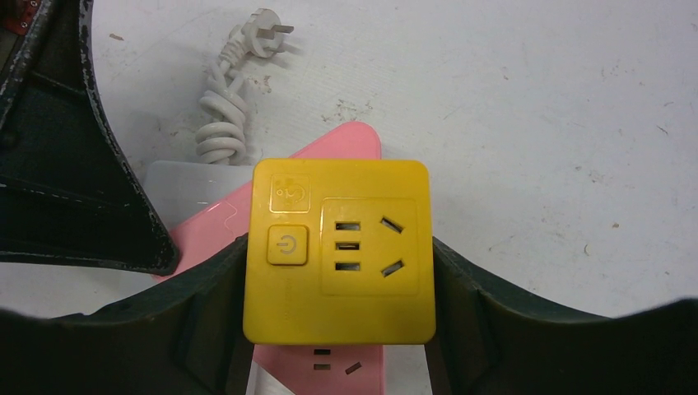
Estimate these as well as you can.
<question>If the pink adapter gets picked up only if it is not farther from the camera than the yellow square plug, does the pink adapter get picked up?
[A] no
[B] yes</question>
<answer>A</answer>
<question>With a depth crop keeping only points farther than some threshold, which of the pink adapter or the yellow square plug could be kept while the other is removed?
[A] the yellow square plug
[B] the pink adapter</question>
<answer>B</answer>
